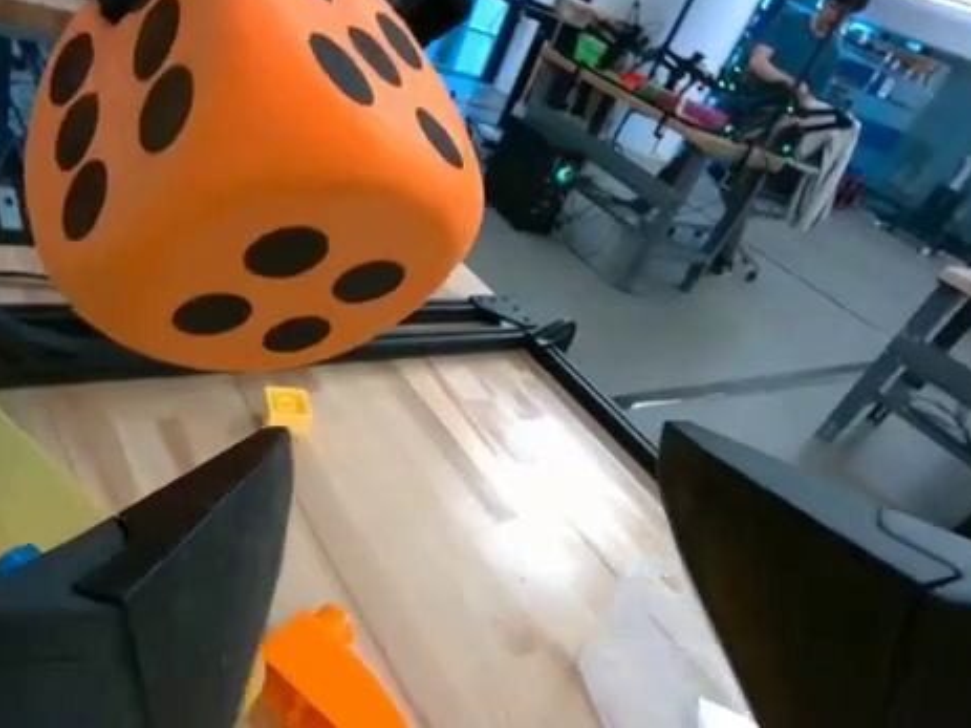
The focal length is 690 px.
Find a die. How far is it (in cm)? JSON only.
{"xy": [254, 200], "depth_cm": 12.0}
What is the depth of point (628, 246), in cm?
370.7
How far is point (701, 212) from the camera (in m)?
3.724
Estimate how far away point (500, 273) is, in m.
3.282
